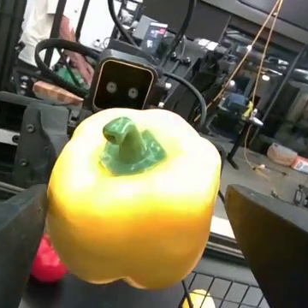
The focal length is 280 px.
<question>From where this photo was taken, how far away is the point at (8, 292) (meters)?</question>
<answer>0.07</answer>
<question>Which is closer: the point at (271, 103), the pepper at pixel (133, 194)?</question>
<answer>pepper at pixel (133, 194)</answer>
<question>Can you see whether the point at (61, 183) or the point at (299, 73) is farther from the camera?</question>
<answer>point at (299, 73)</answer>
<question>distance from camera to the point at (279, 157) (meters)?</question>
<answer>5.30</answer>
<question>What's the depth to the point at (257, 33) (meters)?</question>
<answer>4.46</answer>
